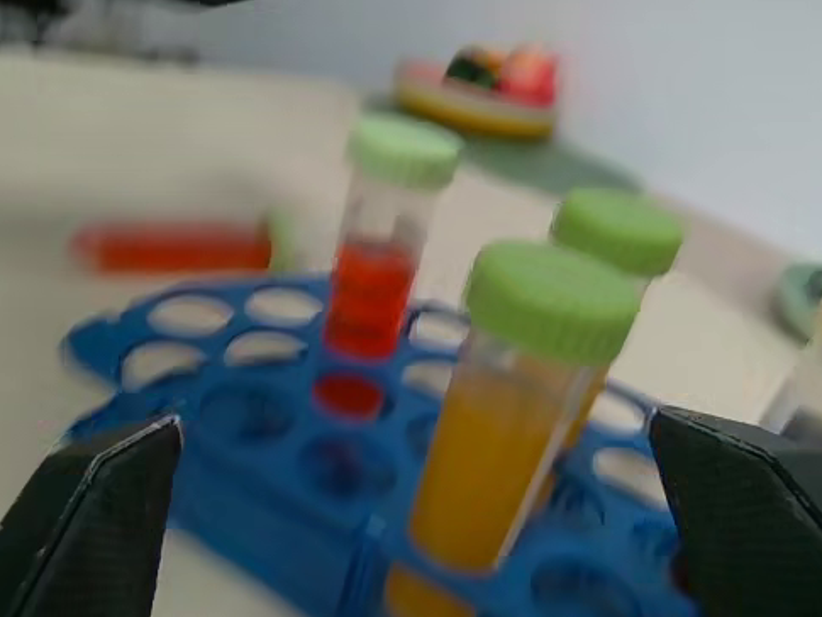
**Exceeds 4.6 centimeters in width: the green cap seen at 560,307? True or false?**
false

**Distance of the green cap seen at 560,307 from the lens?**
The depth is 13 centimeters.

